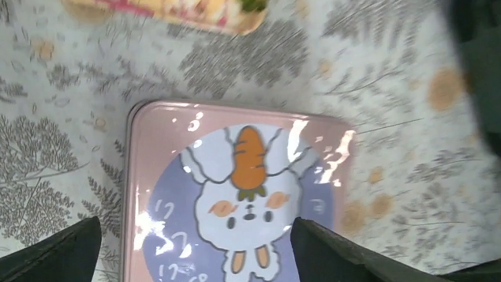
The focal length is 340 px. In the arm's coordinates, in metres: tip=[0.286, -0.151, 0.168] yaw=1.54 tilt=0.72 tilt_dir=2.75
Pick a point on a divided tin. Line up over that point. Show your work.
Divided tin: pixel (236, 169)
Going straight down, the gripper lands at: (159, 184)
Gap right in the picture ≈ 0.058 m
Gap up in the picture ≈ 0.008 m
Picture right, in the arm's axes = (cos(yaw), sin(yaw)) = (cos(1.54), sin(1.54)) = (0.031, 1.000)
Picture up, in the arm's axes = (-sin(yaw), cos(yaw)) = (-1.000, 0.031)
Move = gap right × picture right + gap up × picture up = 0.058 × (0.031, 1.000) + 0.008 × (-1.000, 0.031) = (-0.006, 0.058) m
Target = tip + move = (0.286, -0.151) + (-0.006, 0.058) = (0.280, -0.093) m
Distance to move = √((-0.006)² + 0.058²) = 0.058 m
Lined up before the move (within 0.02 m)? 0.058 ≥ 0.02, so no
